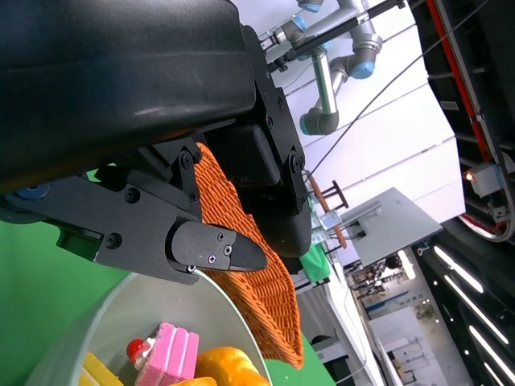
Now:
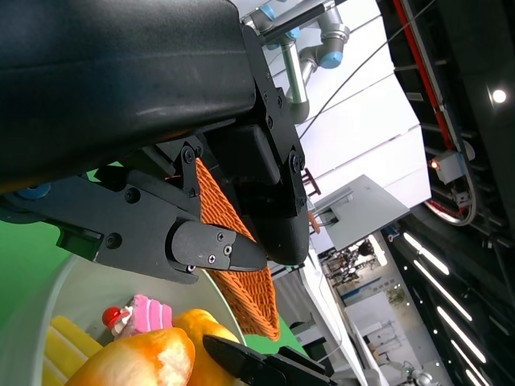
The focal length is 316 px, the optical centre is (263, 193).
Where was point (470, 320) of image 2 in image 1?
[506, 343]
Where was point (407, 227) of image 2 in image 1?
[438, 241]
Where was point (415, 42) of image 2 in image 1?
[451, 49]
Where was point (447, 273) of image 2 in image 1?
[481, 291]
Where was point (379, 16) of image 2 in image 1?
[413, 25]
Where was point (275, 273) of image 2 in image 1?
[299, 287]
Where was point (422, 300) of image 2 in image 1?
[452, 318]
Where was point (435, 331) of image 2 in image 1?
[467, 352]
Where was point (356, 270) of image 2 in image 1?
[382, 283]
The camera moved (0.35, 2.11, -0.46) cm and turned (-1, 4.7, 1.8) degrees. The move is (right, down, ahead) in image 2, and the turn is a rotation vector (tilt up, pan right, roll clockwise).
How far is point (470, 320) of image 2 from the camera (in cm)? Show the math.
Same point in image 1: (506, 343)
Lens distortion: small
Without the rotation = (506, 343) rotated by (1, -4.7, -1.8) degrees = (470, 321)
Disparity in y = 321 - 320 = 1 px, too small to triangulate
Estimated depth: about 540.3 cm
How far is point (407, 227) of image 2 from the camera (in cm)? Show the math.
Same point in image 1: (438, 241)
Lens distortion: small
Without the rotation = (438, 241) rotated by (1, -4.7, -1.8) degrees = (406, 229)
Disparity in y = 229 - 227 = 2 px, too small to triangulate
Estimated depth: about 590.6 cm
